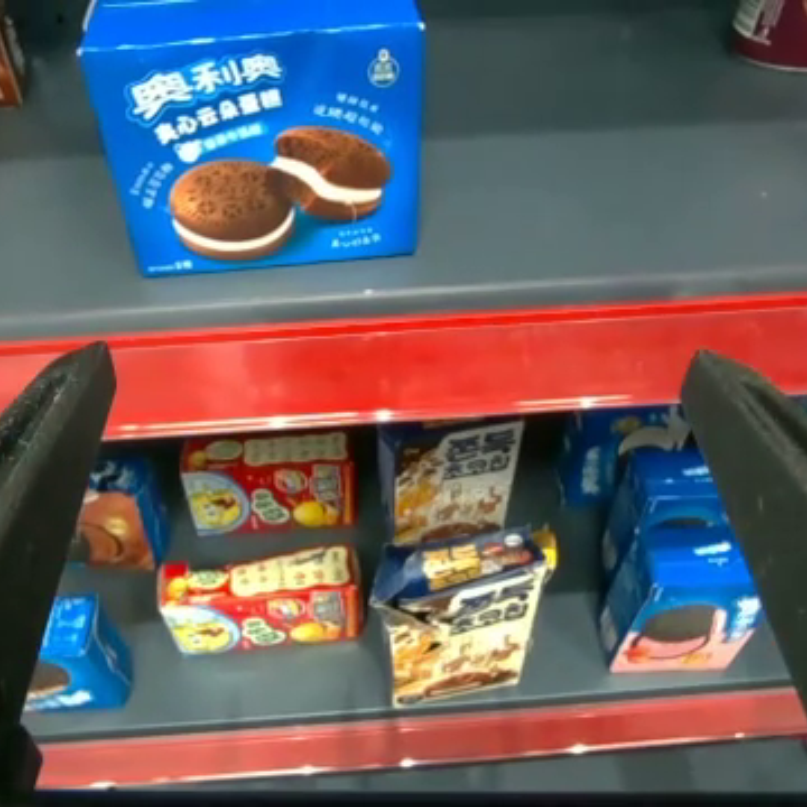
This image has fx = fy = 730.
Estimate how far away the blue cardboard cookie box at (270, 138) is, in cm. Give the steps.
True size: about 10.8 cm
Opposite edges: (104, 138), (420, 138)
Size in the image = 420 - 104 = 316 px
Depth = focal length * true size / size in the image = 730 * 10.8 / 316 = 24.9 cm
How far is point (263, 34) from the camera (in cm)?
22.5
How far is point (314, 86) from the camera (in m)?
0.238
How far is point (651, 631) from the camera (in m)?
0.539
